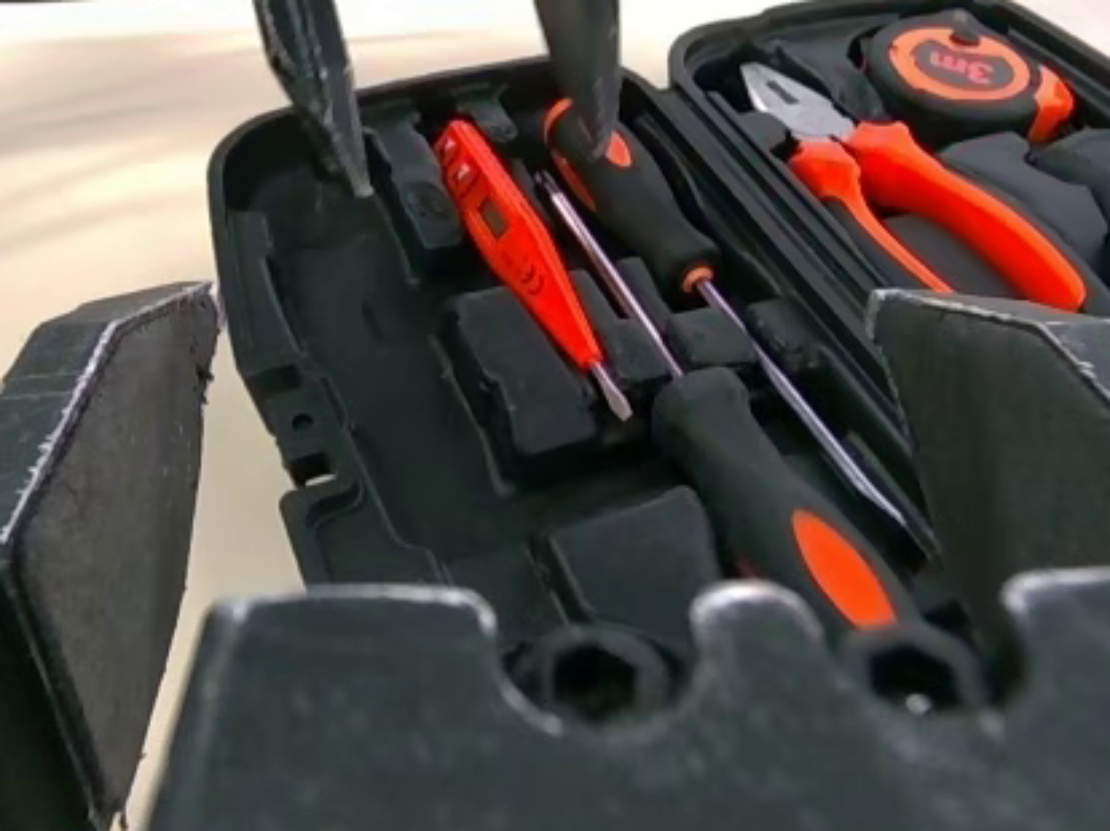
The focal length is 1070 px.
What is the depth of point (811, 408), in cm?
25.1
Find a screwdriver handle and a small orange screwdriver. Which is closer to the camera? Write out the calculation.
Screwdriver handle: pixel (773, 521), depth ~ 21.5 cm
Small orange screwdriver: pixel (505, 226), depth ~ 28.3 cm
Comparison: 21.5 < 28.3
Closer: screwdriver handle
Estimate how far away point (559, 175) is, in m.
0.33
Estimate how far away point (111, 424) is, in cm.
7.2
